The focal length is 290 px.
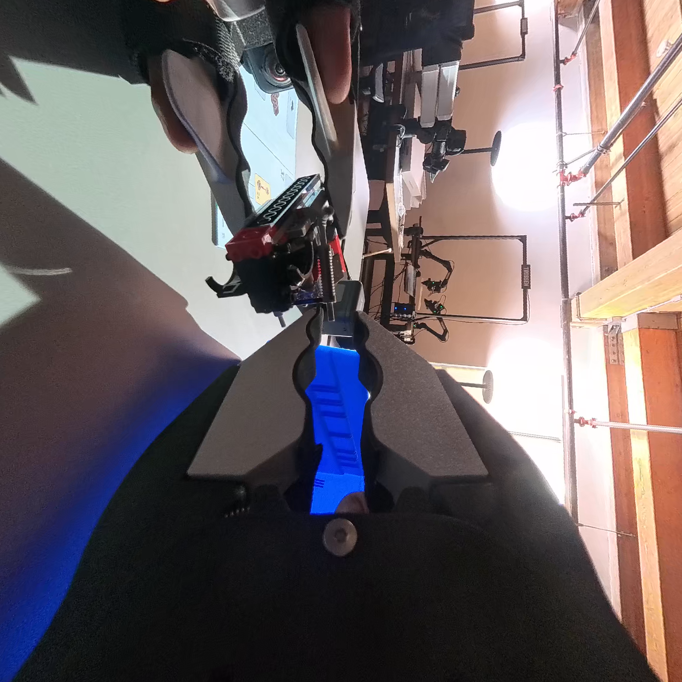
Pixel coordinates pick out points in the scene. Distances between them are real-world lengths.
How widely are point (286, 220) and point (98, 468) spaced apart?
0.475 feet

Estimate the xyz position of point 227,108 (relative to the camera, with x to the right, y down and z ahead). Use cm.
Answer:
(-5.8, -11.9, 14.7)

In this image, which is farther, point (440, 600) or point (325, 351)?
point (325, 351)

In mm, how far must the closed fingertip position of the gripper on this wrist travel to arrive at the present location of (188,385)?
110

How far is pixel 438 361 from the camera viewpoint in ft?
12.740

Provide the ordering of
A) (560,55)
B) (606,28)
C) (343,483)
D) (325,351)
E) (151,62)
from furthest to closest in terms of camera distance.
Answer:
(560,55) → (606,28) → (343,483) → (325,351) → (151,62)

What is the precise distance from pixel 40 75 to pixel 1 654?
212 millimetres

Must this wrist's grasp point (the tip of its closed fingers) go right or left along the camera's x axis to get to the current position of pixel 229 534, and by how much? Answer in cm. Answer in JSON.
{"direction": "left", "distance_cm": 1.8}

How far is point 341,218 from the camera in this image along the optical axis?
155 millimetres

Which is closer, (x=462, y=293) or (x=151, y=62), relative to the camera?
(x=151, y=62)

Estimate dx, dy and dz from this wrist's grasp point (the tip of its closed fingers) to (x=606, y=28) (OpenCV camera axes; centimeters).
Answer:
(344.4, -404.1, 356.2)

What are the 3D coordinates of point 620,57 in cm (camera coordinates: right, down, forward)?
(341.2, -346.0, 349.0)

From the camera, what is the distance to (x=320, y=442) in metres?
0.347

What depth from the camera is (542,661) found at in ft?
0.127

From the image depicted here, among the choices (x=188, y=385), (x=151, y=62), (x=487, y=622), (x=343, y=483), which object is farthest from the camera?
(x=343, y=483)

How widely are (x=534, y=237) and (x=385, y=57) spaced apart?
368.5cm

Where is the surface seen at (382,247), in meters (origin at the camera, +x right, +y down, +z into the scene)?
(0.566, -1.297, 3.950)

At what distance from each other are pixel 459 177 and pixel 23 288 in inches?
198.21

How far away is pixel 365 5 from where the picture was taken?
956 mm

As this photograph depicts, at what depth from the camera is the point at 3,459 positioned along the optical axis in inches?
4.02

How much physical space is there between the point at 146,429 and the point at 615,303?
3.826 m

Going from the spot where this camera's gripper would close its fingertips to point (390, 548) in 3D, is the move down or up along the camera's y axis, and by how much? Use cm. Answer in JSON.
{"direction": "down", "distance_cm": 5.1}

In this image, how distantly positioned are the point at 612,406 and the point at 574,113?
4031mm

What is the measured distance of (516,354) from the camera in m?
3.611

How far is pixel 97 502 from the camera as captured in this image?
0.134m

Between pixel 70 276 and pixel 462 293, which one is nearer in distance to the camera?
pixel 70 276

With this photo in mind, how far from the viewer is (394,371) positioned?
0.314ft
